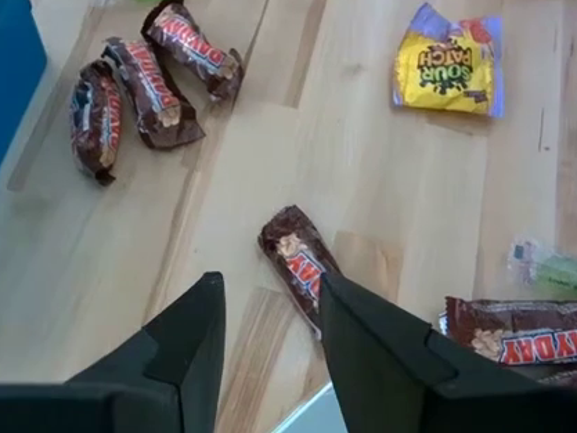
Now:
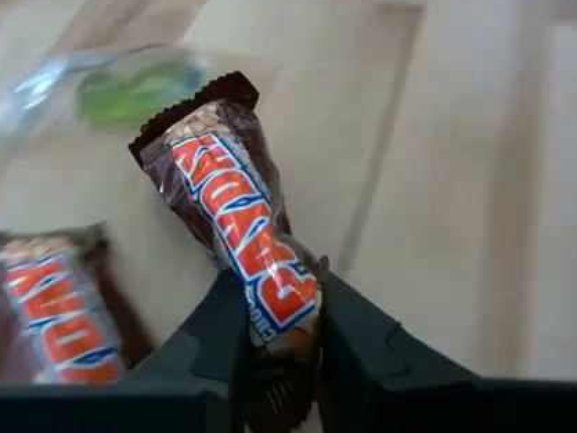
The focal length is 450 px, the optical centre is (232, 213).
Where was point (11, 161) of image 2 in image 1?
[104, 18]
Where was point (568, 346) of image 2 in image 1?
[319, 72]
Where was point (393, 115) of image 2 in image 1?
out of view
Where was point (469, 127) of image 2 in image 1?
[299, 1]
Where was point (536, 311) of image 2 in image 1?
[311, 63]
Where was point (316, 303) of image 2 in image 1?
on the gripper
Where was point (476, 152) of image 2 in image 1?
[300, 11]
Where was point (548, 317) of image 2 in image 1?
[315, 65]
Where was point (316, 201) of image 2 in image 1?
[238, 31]
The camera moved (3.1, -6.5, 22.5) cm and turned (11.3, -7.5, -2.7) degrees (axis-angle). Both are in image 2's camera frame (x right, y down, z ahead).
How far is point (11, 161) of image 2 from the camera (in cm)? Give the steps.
Same point in image 1: (104, 18)
Lens distortion: small
Corrected for the turn = (104, 18) rotated by (-11.3, 7.5, 2.7) degrees = (178, 116)
Shift in x = 178 - 11 = 167 px
Pixels from centre = 178 - 232 = -54 px
Depth = (focal length * move right - pixels from centre * move ahead) / shift = (450 * 3.1 - (-54) * 22.5) / 167 = (1395 - (-1215)) / 167 = 2610 / 167 = 15.6 cm
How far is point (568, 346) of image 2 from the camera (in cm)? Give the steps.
Same point in image 1: (319, 72)
Lens distortion: small
Corrected for the turn = (319, 72) rotated by (-11.3, 7.5, 2.7) degrees = (382, 167)
Shift in x = 382 - 568 = -186 px
Pixels from centre = 382 - 232 = 150 px
Depth = (focal length * move right - pixels from centre * move ahead) / shift = (450 * 3.1 - 150 * 22.5) / (-186) = (1395 - 3375) / (-186) = -1980 / (-186) = 10.6 cm
